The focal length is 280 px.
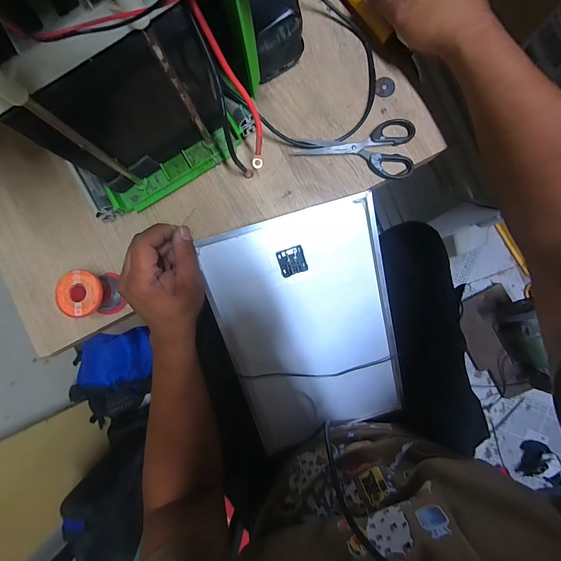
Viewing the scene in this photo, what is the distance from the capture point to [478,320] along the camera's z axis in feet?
3.341

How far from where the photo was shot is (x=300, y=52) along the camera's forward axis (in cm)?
34.6

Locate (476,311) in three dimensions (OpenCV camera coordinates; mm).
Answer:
(713, 112, 1025)

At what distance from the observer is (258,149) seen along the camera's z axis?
31.6 cm

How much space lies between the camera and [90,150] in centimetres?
27.3

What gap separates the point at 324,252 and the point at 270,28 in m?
0.253

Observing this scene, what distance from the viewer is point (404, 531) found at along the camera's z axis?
0.236 meters

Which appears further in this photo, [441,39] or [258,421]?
[258,421]

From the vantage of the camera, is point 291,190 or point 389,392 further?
point 389,392

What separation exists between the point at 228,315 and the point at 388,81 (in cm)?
36.4

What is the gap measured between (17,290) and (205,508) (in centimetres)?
36.4

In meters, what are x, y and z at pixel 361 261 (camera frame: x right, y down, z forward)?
(0.112, -0.027, 0.387)

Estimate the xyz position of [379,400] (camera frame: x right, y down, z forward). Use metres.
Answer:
(0.158, 0.191, 0.450)

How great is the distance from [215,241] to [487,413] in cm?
120.1

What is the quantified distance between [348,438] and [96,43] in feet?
1.601

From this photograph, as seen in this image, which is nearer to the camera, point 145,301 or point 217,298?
point 145,301

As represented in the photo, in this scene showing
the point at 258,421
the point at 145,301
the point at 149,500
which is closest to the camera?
the point at 145,301

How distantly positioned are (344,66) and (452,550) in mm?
499

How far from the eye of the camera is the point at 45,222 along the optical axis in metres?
0.380

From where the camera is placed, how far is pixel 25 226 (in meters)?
0.376

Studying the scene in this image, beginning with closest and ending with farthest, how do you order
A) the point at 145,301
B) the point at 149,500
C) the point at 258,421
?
the point at 145,301, the point at 149,500, the point at 258,421

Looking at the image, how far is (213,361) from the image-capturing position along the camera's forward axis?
392 millimetres

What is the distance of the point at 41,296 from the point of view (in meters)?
0.377
